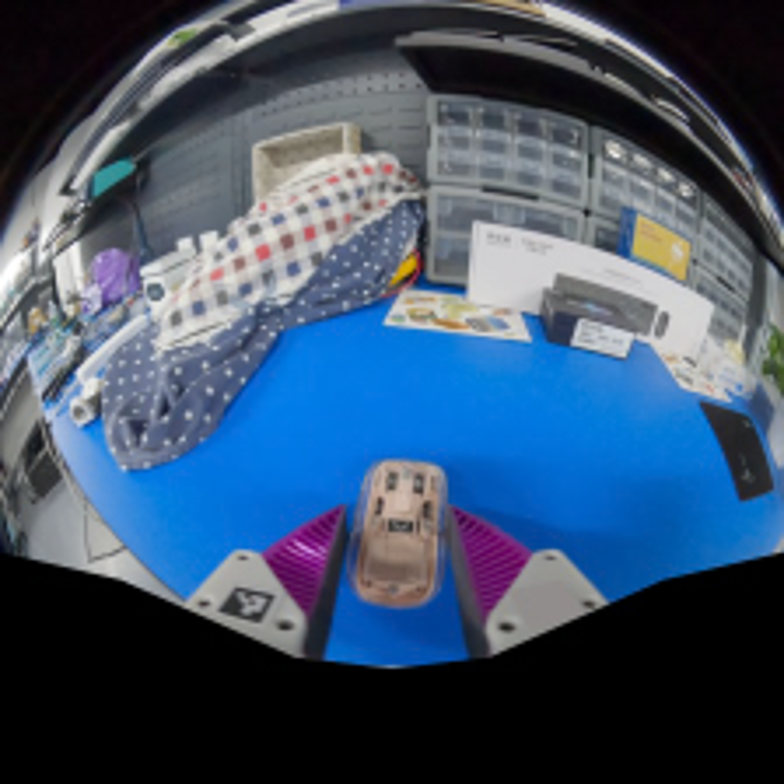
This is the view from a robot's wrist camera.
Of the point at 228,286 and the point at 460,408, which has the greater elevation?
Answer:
point at 228,286
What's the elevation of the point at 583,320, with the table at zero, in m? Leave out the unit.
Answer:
0.048
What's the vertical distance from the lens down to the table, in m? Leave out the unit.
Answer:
0.194
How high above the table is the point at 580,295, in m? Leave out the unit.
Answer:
0.057
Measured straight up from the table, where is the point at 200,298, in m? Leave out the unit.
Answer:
0.084
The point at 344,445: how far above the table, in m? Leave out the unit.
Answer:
0.000
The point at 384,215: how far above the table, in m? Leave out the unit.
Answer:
0.145
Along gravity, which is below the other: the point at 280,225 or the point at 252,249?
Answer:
point at 252,249
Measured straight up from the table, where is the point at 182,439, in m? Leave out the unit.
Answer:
0.015
